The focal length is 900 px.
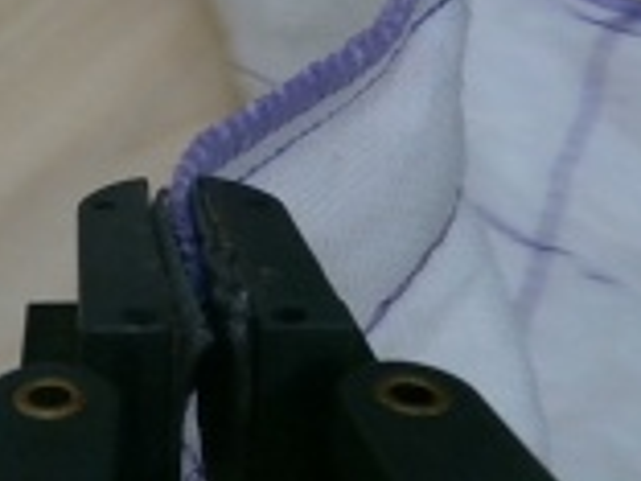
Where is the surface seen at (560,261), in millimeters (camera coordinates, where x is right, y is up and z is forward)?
(53, -4, 224)

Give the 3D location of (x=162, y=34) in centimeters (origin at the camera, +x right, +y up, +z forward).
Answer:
(-4.2, 5.5, 23.4)

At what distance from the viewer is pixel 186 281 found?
0.090 meters

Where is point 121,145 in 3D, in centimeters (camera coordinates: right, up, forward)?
(-4.8, 2.3, 21.1)

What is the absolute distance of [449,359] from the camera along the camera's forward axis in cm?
19.5

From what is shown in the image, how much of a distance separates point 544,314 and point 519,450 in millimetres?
149

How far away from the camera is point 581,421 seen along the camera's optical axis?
20.1 centimetres

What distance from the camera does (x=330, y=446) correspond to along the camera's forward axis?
0.237 feet

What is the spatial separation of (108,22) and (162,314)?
0.171 meters

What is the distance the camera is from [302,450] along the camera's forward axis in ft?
0.258

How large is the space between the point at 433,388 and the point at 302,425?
0.038ft

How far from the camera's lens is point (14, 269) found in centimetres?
18.5

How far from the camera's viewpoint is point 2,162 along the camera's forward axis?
198 mm

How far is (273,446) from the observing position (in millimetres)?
78

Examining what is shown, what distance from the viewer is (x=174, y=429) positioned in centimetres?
7.8

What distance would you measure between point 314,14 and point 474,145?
5.2cm

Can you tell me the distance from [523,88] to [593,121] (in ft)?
0.062

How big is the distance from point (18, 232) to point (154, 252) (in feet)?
0.370
